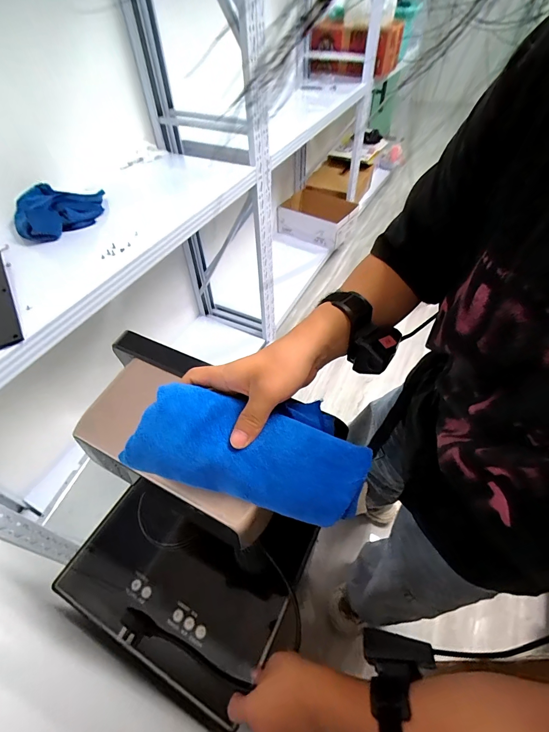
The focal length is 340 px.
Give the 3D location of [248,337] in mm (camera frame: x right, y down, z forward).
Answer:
(-130, -144, 1694)

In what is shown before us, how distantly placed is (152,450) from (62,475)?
127.1 centimetres

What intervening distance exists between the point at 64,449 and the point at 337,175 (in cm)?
243.1

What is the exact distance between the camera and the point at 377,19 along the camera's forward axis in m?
1.73

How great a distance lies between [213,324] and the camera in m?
1.72

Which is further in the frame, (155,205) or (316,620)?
(155,205)

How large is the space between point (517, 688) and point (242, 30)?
4.159ft

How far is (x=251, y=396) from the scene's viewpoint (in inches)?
11.29

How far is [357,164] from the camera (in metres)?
2.14

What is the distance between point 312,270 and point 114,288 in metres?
1.54

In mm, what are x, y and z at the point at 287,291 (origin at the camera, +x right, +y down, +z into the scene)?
(78, -454, 2068)

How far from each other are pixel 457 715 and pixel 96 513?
1.08 meters

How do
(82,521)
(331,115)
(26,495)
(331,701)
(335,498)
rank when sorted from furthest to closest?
(331,115) > (26,495) > (82,521) > (331,701) > (335,498)

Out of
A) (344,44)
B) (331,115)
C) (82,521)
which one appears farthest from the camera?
(344,44)

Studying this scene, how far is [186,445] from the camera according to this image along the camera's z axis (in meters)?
0.28

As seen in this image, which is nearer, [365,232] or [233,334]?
[233,334]

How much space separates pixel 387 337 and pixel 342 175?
2.57 metres

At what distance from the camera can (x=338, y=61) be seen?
188.4 cm

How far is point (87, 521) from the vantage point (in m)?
1.06

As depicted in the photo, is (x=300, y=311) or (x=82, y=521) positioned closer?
(x=82, y=521)

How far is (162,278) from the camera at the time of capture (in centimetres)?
137.2

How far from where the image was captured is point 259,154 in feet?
3.58

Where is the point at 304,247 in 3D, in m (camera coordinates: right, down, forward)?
(0.185, -0.737, 2.110)
